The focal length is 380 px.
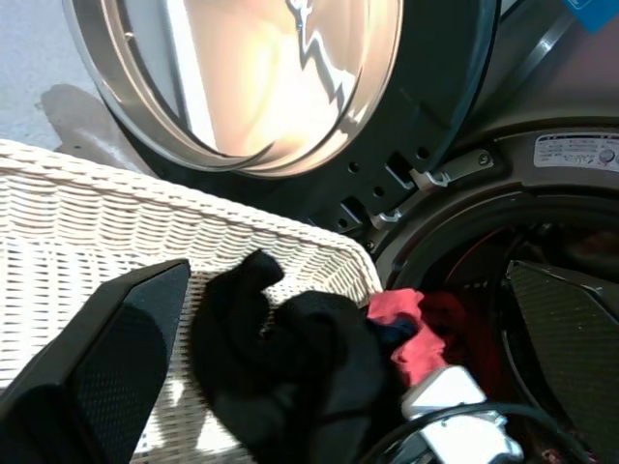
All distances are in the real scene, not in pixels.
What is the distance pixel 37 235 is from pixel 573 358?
252mm

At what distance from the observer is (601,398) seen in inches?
2.87

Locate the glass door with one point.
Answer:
[262,78]

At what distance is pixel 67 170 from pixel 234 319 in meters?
0.142

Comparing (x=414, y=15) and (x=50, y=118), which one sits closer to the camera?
(x=414, y=15)

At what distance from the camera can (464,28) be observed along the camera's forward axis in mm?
248

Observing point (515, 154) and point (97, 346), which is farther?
point (515, 154)

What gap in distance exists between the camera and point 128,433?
8.0cm

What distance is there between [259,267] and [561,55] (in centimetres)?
26.3

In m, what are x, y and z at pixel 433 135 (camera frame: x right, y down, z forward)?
(0.097, -0.076, 0.290)

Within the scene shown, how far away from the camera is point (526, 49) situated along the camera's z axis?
0.913 feet

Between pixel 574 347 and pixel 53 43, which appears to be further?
pixel 53 43

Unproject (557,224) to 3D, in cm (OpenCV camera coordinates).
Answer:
(18.8, -0.8, 28.2)

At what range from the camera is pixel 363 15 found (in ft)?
0.850

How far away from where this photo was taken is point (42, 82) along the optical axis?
2.137ft

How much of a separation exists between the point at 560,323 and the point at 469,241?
0.854 ft

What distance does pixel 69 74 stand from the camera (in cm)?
69.5

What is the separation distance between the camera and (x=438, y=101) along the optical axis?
27.6 cm
